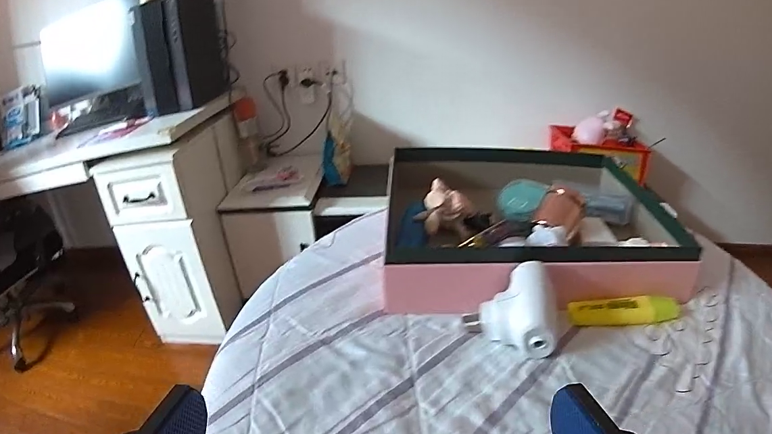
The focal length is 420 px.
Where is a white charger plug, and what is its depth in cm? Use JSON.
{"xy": [520, 313], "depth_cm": 26.4}
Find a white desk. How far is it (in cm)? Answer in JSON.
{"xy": [148, 174], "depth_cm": 96.2}
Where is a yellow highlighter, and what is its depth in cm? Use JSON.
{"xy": [624, 311], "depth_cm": 29.0}
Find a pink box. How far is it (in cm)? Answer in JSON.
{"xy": [620, 278], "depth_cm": 29.5}
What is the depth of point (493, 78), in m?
1.283
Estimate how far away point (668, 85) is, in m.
1.200
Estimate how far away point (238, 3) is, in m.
1.176
